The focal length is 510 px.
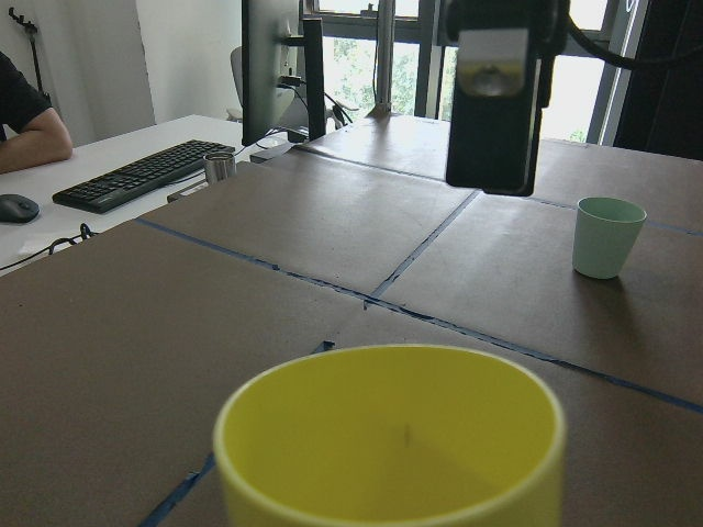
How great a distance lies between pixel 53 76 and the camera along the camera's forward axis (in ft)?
7.279

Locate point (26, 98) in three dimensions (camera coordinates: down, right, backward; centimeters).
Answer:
(-39.0, -75.3, -117.8)

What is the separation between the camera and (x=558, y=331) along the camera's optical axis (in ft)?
1.746

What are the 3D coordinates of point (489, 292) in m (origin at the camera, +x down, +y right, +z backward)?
(0.031, 0.160, -0.596)

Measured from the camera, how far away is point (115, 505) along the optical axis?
0.353m

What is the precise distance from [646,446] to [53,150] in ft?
4.263

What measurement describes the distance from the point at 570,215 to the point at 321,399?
2.477 ft

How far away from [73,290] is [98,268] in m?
0.052

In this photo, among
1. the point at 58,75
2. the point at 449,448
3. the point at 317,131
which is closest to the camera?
the point at 449,448

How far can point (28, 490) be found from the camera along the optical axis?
36.2 cm

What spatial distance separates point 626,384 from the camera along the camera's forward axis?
1.536 feet

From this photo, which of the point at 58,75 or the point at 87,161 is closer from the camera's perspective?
the point at 87,161

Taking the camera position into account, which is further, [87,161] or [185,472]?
[87,161]

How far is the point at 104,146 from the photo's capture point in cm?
134.0

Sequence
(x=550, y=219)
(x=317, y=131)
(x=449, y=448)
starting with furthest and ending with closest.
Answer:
(x=317, y=131), (x=550, y=219), (x=449, y=448)

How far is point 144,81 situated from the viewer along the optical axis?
6.760ft

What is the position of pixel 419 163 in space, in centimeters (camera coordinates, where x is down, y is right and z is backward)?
(-20.2, 13.1, -99.9)

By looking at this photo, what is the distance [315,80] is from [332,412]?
1.081m

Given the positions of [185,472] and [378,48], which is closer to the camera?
[185,472]

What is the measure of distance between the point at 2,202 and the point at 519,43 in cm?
104.0

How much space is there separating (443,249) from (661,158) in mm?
657

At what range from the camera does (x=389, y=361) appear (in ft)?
0.432

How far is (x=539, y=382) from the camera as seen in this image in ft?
0.362
